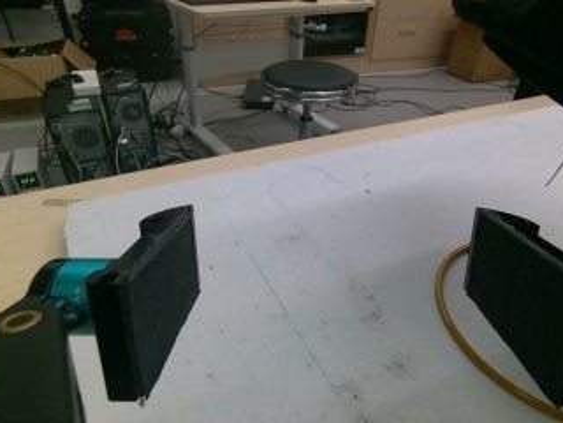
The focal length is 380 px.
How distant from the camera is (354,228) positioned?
34.2 centimetres

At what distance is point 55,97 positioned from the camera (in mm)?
1359

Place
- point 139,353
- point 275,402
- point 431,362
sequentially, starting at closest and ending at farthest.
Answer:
point 139,353, point 275,402, point 431,362

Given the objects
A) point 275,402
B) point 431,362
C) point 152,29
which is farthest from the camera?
point 152,29

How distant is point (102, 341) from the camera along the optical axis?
6.7cm

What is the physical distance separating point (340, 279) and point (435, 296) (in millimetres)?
71

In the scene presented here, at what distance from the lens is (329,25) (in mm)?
2729

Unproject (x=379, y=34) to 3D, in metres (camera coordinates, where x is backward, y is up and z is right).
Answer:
(-2.832, 1.328, 0.734)

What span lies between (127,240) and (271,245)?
121 millimetres

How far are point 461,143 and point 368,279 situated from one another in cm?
29.3

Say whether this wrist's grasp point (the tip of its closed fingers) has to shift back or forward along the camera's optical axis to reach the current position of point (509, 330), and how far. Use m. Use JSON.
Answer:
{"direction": "back", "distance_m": 0.032}

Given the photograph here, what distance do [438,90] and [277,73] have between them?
188.2 centimetres

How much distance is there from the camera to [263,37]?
2.118 m

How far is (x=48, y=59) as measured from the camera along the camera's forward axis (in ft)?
6.667

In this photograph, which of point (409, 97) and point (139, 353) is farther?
point (409, 97)

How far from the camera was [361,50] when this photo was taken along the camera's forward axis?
9.414ft

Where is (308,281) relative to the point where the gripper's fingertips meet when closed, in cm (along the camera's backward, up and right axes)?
(-17.7, -4.5, 0.7)

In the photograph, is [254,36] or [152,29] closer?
[254,36]

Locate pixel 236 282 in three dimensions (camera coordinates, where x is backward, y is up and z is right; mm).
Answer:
(-287, -53, -33)

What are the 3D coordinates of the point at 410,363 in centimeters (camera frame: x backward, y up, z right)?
(-23.3, -9.4, 8.0)

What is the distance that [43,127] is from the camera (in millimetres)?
2057

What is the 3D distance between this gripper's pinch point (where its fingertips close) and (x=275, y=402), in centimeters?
14.3

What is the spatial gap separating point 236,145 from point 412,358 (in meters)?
1.735

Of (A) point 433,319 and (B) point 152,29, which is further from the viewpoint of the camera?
(B) point 152,29

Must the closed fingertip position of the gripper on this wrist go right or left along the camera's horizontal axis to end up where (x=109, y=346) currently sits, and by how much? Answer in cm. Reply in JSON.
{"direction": "left", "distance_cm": 4.4}

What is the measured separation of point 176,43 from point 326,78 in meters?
1.686

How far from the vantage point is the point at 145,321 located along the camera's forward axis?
71 mm
